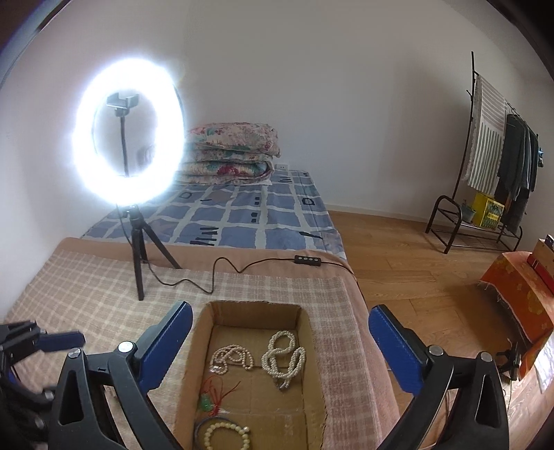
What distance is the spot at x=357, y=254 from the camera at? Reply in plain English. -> I'd estimate 1195 mm.
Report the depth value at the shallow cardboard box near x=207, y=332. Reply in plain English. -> About 321 mm.
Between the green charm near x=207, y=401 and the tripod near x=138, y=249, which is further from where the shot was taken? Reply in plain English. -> The tripod is the more distant one.
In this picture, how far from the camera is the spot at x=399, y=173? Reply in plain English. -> 1490 mm, roughly.
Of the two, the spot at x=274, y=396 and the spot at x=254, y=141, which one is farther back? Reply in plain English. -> The spot at x=254, y=141 sits farther back.
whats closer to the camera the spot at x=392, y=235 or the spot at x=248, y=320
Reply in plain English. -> Pretty sure it's the spot at x=248, y=320.
